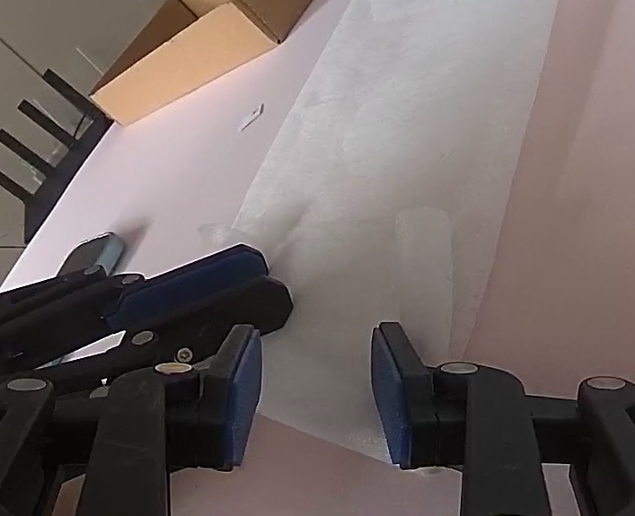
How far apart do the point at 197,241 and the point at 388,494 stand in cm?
20.1

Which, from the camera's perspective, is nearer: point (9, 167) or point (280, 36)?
point (280, 36)

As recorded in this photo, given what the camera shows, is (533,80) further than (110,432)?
Yes

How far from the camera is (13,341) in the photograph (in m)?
0.23

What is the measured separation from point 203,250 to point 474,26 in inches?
6.29

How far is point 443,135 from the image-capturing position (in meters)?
0.23

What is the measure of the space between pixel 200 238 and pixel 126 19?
1.56 metres

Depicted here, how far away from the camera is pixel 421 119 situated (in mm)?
245

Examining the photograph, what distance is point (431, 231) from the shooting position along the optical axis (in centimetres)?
19.9

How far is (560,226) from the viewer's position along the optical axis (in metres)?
0.16

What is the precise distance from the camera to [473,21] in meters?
0.26

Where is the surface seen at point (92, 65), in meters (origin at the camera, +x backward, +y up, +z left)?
(-1.636, 0.496, 0.592)

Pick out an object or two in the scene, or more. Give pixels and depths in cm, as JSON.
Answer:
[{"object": "bag", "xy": [404, 118], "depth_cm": 25.5}]

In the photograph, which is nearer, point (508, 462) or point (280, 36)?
point (508, 462)

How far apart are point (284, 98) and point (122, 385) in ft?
0.95

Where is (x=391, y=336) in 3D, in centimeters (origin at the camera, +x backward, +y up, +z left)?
(-12.8, -1.5, -1.4)

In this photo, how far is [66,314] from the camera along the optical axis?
0.24 metres

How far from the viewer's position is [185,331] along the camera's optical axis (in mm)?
210
